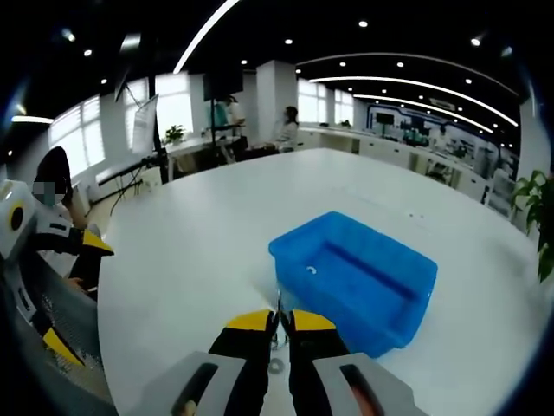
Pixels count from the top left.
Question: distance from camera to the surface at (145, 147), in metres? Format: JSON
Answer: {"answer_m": 0.525}

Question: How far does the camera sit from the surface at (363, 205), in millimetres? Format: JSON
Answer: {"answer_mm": 380}

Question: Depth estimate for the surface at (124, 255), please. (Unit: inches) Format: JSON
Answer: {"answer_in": 9.6}

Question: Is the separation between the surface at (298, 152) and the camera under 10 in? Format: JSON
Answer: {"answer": false}

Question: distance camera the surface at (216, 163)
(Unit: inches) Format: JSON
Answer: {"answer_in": 78.8}

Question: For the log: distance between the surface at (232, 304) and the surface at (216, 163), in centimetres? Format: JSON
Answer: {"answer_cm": 209.5}

